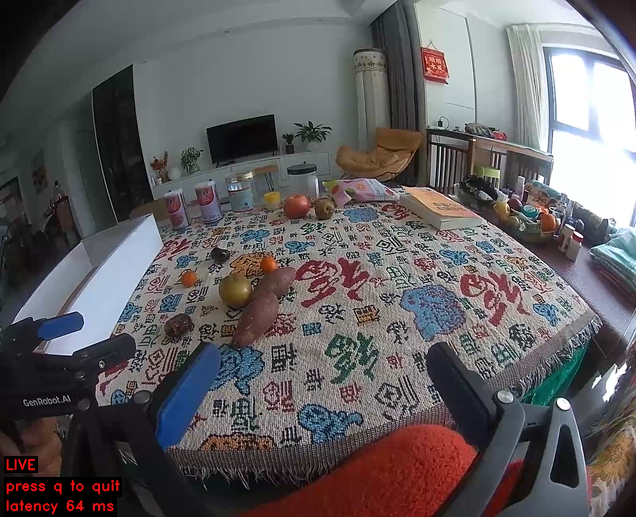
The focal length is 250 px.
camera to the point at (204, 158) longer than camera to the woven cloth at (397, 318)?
yep
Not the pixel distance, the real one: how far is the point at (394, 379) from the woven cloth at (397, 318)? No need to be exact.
9 cm
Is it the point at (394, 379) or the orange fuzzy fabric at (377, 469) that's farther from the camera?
the point at (394, 379)
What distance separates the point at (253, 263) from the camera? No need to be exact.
46 cm
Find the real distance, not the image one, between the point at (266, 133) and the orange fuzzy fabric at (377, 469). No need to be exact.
320 cm
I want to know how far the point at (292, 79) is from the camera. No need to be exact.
230 cm
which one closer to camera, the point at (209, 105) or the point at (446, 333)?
the point at (446, 333)
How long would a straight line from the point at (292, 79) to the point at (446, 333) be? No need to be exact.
323 cm
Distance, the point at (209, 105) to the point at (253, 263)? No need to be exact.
307 cm
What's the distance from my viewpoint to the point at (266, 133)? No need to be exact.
262 cm
